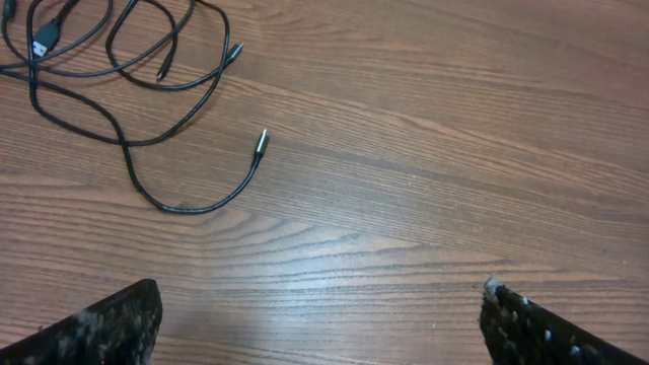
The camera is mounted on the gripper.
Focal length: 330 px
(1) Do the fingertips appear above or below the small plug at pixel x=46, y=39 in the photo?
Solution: Below
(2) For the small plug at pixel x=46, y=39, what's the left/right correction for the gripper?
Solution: Left 30.4 cm
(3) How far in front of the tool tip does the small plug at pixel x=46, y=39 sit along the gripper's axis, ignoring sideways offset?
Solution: 31.6 cm
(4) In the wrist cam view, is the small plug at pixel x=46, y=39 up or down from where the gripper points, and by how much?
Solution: Up 5.7 cm
